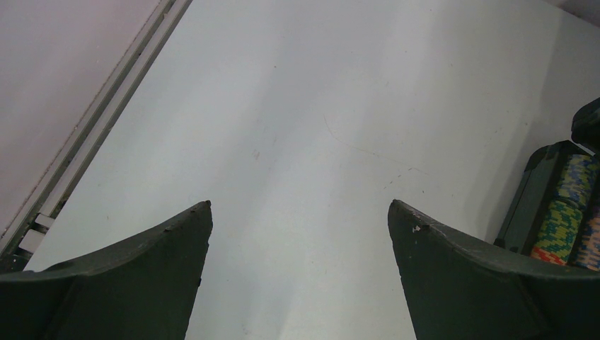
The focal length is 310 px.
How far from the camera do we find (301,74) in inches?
16.50

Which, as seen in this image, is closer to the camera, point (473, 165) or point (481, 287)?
point (481, 287)

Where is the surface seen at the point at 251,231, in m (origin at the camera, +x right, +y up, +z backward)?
(-0.061, -0.072, -0.363)

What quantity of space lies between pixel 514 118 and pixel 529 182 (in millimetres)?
109

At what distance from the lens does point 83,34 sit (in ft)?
1.14

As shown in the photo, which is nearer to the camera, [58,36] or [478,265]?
[478,265]

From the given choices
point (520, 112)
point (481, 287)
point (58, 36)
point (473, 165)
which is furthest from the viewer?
point (520, 112)

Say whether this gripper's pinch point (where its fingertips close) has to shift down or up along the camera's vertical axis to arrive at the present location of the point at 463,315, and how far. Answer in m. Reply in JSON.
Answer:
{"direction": "down", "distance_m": 0.020}

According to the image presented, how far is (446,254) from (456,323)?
0.02 m

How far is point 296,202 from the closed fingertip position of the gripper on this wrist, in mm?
231

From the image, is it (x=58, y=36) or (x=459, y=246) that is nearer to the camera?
(x=459, y=246)

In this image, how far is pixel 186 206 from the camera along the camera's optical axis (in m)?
0.36

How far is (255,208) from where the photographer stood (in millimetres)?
369

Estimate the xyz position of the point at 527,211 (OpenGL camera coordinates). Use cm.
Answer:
(28.5, -5.2, -38.2)

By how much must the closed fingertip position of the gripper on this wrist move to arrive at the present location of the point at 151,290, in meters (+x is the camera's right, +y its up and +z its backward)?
(-0.043, -0.016, 0.060)

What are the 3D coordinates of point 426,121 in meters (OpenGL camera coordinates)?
(0.177, 0.070, -0.433)

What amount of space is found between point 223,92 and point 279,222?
182mm

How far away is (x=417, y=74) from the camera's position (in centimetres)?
44.9

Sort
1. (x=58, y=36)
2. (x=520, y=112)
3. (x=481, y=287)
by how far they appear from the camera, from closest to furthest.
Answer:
(x=481, y=287)
(x=58, y=36)
(x=520, y=112)

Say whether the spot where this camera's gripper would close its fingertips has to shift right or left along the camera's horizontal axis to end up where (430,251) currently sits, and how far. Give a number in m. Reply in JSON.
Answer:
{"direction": "right", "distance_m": 0.044}

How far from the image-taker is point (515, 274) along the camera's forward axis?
0.06 meters

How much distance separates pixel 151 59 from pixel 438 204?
431 mm

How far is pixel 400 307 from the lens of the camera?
1.215 feet

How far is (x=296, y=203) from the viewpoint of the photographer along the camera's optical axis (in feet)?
1.24

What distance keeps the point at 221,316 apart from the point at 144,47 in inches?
14.57

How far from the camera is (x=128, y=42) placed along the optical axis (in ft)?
1.37

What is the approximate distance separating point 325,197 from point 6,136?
0.35 meters
